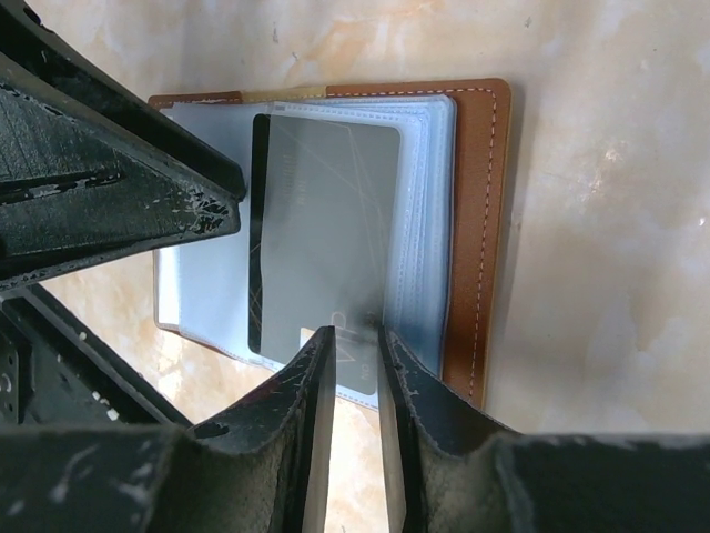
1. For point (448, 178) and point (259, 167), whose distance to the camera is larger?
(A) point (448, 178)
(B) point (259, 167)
B
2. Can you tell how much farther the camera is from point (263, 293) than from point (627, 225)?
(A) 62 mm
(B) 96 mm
A
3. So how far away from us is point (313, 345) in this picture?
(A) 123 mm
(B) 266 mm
A
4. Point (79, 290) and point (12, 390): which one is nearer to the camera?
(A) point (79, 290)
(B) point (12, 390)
A
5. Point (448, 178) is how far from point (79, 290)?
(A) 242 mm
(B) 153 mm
A
